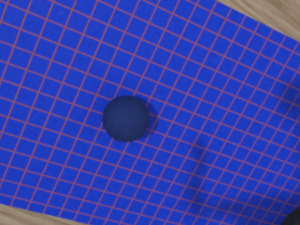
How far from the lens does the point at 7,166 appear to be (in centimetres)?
42.5

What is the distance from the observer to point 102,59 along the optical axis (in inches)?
15.69

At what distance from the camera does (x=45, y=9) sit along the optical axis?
0.374 m

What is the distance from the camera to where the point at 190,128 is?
0.442m

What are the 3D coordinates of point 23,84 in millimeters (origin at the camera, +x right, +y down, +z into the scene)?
(-103, -23, 396)

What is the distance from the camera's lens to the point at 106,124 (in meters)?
0.392

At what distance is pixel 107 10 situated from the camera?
0.382 meters

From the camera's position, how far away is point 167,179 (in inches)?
18.19

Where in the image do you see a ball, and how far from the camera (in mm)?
(125, 118), 383 mm

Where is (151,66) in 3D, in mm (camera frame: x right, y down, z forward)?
(2, -40, 409)

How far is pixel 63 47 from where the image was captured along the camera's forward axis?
389 millimetres
